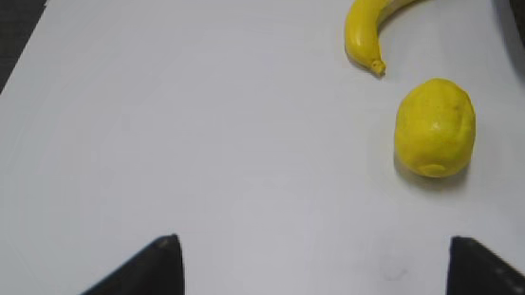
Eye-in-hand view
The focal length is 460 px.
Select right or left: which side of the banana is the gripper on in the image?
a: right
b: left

b

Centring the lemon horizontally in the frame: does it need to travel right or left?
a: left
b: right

a

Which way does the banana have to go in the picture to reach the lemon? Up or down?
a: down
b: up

a

